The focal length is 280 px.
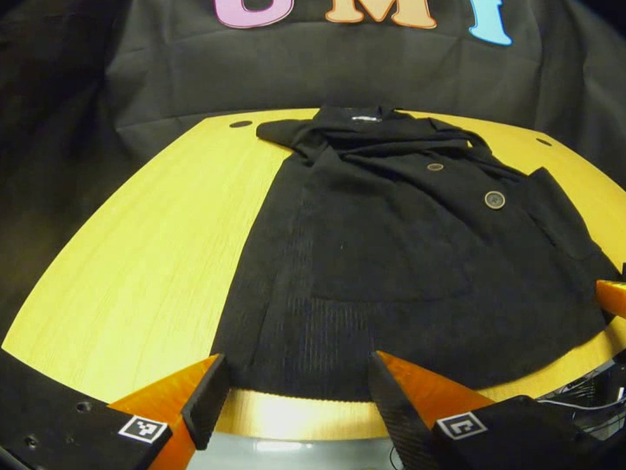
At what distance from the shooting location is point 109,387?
11.0 centimetres

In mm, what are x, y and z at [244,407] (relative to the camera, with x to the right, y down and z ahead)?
(-35, 104, 116)

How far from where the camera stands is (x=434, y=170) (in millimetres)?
294

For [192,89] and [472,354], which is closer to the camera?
[472,354]

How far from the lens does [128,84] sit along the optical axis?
64.0cm

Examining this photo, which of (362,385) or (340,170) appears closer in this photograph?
(362,385)

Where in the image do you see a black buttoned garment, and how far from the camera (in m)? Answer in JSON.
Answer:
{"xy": [403, 257], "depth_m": 0.195}

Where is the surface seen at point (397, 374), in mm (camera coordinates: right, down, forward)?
(40, 73, 109)

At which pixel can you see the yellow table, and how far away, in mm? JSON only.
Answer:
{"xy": [151, 257], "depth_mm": 207}

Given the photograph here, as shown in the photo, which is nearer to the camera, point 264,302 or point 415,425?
point 415,425

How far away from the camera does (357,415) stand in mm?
112

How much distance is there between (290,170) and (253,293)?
18.6cm

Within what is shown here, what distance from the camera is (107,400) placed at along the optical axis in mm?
102

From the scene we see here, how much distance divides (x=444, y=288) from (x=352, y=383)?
93 mm

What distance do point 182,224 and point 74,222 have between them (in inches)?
23.47

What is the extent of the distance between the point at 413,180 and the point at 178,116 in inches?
32.86

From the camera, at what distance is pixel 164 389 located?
0.088m

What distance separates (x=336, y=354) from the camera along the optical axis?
138mm

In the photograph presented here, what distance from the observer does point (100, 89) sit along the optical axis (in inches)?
22.33
